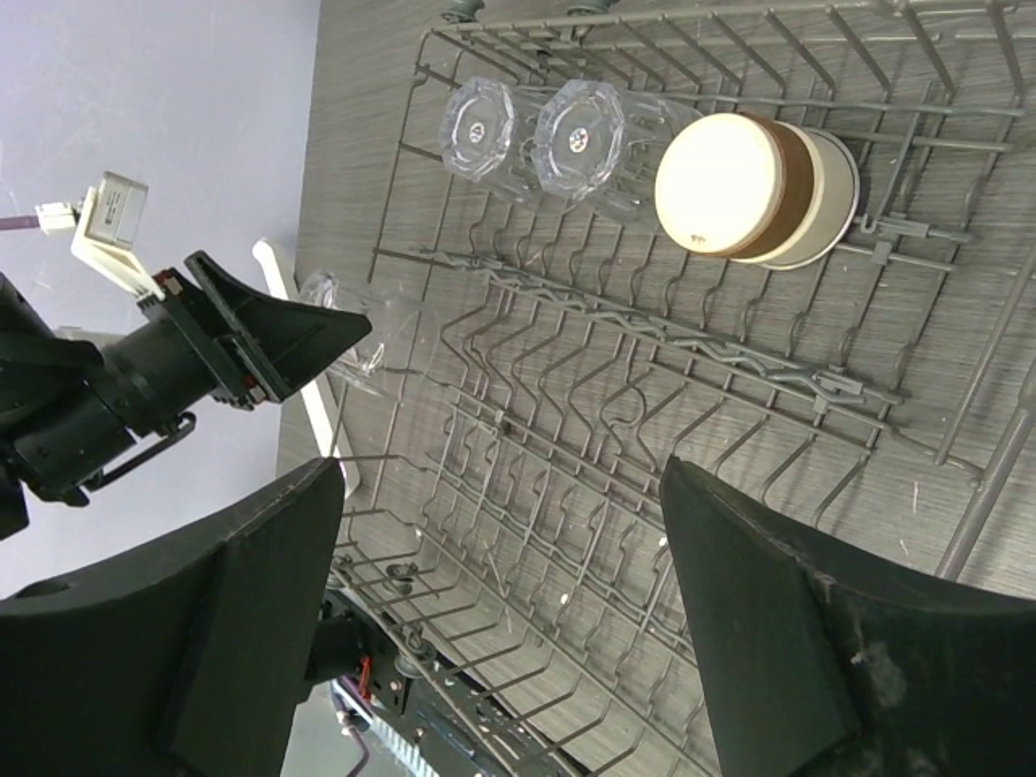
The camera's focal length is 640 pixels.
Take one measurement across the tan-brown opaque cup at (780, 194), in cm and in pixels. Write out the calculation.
Real size ≈ 10.5 cm
Edge pixels: (659, 172), (853, 208)
Size in pixels = √((853 - 659)² + (208 - 172)²) = 197 px
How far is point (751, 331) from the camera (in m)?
0.382
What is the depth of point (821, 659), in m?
0.075
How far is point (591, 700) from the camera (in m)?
0.468
